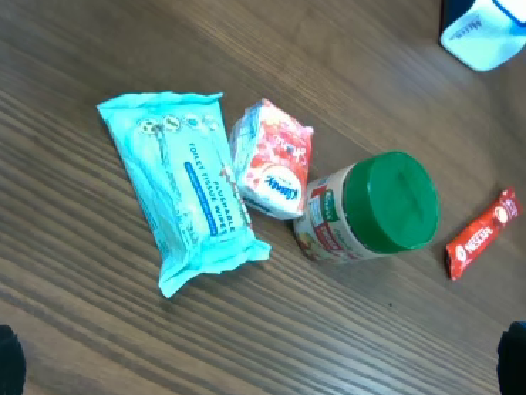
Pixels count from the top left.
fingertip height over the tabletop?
I'd estimate 19.6 cm.

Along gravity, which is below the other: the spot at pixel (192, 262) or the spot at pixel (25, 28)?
The spot at pixel (25, 28) is lower.

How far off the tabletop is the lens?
The camera is at 28.3 cm.

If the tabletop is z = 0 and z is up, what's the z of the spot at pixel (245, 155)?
It's 2.6 cm up.

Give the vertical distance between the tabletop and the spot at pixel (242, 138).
It's 2.2 cm up.

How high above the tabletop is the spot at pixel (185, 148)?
It's 3.2 cm up.

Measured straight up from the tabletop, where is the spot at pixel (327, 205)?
Its height is 4.9 cm.

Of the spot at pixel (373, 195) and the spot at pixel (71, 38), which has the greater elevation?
The spot at pixel (373, 195) is higher.

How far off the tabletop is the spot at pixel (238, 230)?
It's 4.1 cm up.

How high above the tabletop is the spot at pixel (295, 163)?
It's 3.5 cm up.

